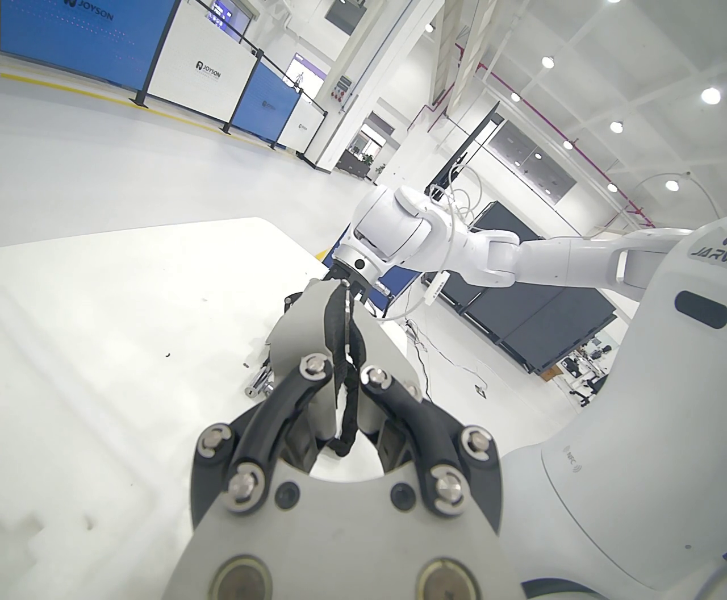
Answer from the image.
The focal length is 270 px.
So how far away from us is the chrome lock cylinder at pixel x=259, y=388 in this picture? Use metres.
0.364 m, roughly.
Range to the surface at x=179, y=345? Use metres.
Roughly 0.347 m from the viewpoint.
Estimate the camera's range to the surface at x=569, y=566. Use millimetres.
Close to 274 mm.
